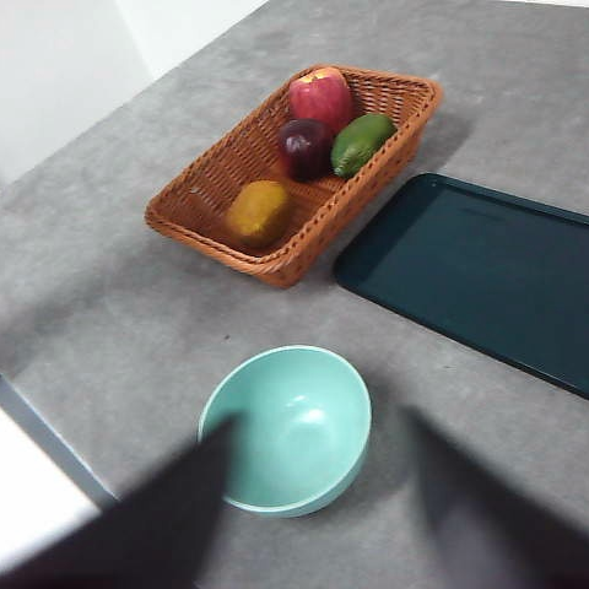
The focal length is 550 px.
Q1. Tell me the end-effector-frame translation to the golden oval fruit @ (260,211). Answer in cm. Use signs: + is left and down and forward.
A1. [+5.5, +4.4, +40.5]

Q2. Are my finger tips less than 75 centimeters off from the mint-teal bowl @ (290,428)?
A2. Yes.

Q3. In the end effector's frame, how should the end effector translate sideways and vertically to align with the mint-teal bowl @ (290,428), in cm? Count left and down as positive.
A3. [+2.2, +17.4]

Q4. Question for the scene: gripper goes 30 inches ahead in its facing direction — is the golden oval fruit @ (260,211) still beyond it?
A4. No.

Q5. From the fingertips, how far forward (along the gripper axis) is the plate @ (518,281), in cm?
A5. 32.4

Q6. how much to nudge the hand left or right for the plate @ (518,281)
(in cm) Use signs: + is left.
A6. -16.4

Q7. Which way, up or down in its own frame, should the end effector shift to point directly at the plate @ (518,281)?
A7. down

